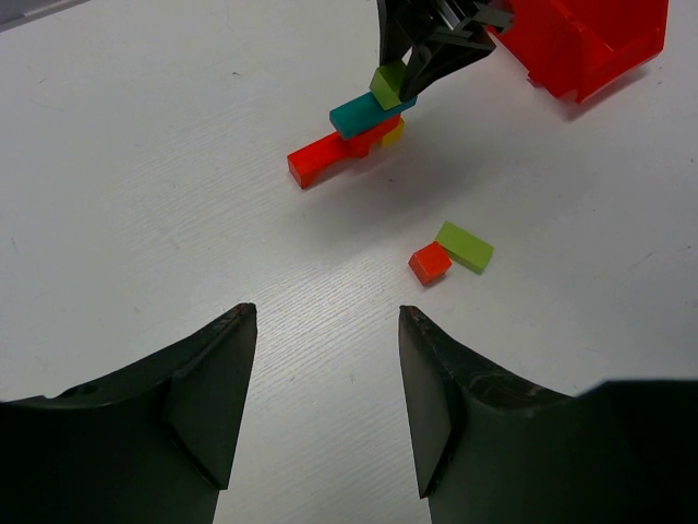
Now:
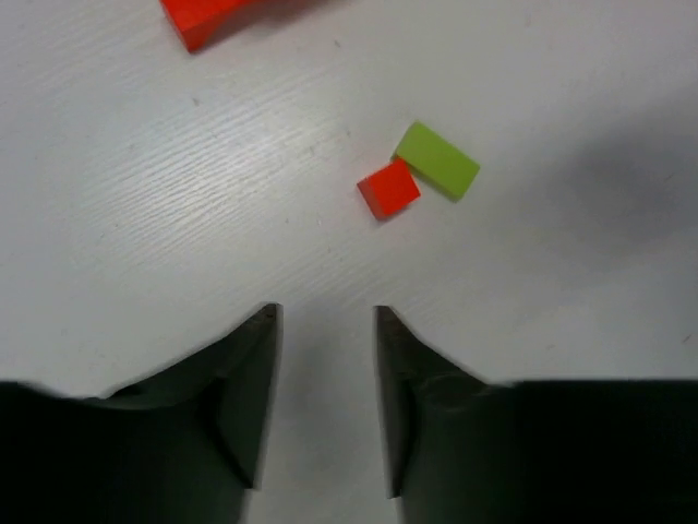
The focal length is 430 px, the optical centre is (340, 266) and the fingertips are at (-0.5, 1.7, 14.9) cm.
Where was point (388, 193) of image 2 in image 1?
[428, 262]
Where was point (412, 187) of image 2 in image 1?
[446, 260]
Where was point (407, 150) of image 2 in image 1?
[442, 238]
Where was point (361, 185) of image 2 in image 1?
[410, 261]
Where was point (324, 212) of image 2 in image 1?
[386, 281]
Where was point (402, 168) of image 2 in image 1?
[439, 249]
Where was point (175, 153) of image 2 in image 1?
[289, 246]
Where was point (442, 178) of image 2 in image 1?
[467, 255]
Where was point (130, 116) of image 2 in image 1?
[264, 225]
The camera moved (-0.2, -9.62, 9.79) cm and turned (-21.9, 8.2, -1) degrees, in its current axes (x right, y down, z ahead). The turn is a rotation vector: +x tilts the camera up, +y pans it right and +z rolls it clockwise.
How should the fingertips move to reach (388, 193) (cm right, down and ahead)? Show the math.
Match in image 1: (428, 262)
Lens distortion: small
Corrected for the turn = (428, 262) rotated by (21.9, -8.2, 1) degrees = (371, 91)
Shift in y = 91 − 193 = -102 px
Pixels from centre = 91 − 266 = -175 px
Depth = (focal length × move down − pixels from centre × move ahead) / shift = (430 × (-9.62) − (-175) × 9.79) / (-102) = (-4136.6 − (-1713.25)) / (-102) = -2423.35 / (-102) = 23.8 cm
Right of the camera = (x − centre x) × depth / focal length = (388 − 340) × 23.8 / 430 = 2.7 cm
Down from the camera = (y − centre y) × depth / focal length = (193 − 266) × 23.8 / 430 = -4.0 cm
Offset = (right, down, depth) − fingertips = (2.7, -4.0, 23.8) − (-0.5, 1.7, 14.9) = (3.2, -5.7, 8.9) cm
Between the fingers? no
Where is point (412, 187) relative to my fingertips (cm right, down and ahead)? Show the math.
Match in image 1: (446, 260)
Lens distortion: small
Corrected for the turn = (446, 260) rotated by (21.9, -8.2, 1) degrees = (389, 90)
Shift in y = 90 − 187 = -97 px
Pixels from centre = 90 − 266 = -176 px
Depth = (focal length × move down − pixels from centre × move ahead) / shift = (430 × (-9.62) − (-176) × 9.79) / (-97) = (-4136.6 − (-1723.04)) / (-97) = -2413.56 / (-97) = 24.9 cm
Right of the camera = (x − centre x) × depth / focal length = (412 − 340) × 24.9 / 430 = 4.2 cm
Down from the camera = (y − centre y) × depth / focal length = (187 − 266) × 24.9 / 430 = -4.6 cm
Offset = (right, down, depth) − fingertips = (4.2, -4.6, 24.9) − (-0.5, 1.7, 14.9) = (4.7, -6.3, 10.0) cm
Between the fingers? no
